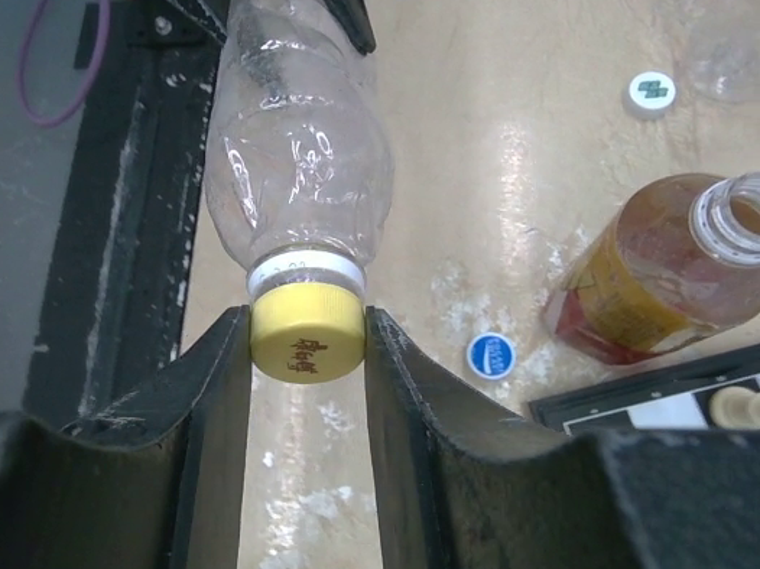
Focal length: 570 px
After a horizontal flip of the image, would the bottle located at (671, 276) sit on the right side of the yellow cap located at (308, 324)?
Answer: no
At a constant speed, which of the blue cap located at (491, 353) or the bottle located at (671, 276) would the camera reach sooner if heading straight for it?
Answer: the bottle
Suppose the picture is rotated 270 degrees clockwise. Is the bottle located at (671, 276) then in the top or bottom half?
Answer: top
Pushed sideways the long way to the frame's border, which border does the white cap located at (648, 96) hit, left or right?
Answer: left
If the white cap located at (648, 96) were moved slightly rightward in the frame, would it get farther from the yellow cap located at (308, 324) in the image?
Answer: yes
